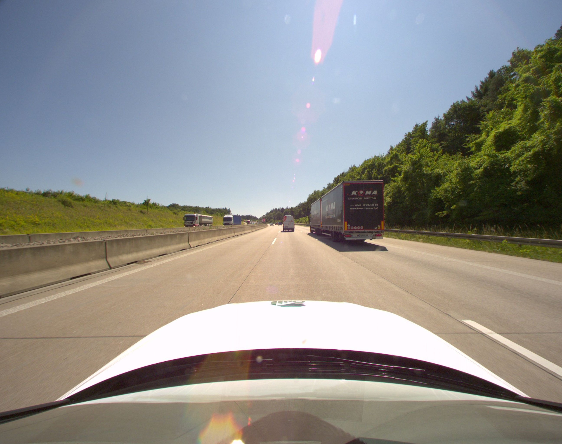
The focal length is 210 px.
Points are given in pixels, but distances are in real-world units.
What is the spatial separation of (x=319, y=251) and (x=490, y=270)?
6465 millimetres

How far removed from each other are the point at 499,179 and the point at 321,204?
40.9ft

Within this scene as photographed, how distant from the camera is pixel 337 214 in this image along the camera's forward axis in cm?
1465

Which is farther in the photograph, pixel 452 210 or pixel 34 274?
pixel 452 210

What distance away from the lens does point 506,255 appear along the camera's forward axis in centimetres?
925

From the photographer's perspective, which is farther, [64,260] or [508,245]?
[508,245]

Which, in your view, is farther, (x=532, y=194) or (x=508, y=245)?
(x=532, y=194)

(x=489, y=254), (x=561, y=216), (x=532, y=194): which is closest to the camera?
(x=489, y=254)

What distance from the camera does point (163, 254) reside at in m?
10.3

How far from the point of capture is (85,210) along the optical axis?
3560 centimetres

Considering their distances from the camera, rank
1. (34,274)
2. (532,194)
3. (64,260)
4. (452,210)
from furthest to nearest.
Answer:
(452,210) > (532,194) > (64,260) > (34,274)

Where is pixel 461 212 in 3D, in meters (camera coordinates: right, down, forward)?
(13.23, -0.61, 15.77)

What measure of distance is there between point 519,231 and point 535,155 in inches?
167

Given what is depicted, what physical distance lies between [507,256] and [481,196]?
6.62m

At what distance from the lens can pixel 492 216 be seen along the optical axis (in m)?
14.0

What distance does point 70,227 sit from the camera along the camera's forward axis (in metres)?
28.6

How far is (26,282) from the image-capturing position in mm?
4909

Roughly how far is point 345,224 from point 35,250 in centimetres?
1195

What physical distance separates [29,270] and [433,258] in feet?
42.1

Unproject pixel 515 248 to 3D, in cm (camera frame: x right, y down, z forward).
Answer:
(1029, 121, 938)

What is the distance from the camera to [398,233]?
771 inches

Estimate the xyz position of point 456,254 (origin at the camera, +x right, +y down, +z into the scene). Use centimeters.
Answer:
(783, 152, 956)

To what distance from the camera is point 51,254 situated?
5527 mm
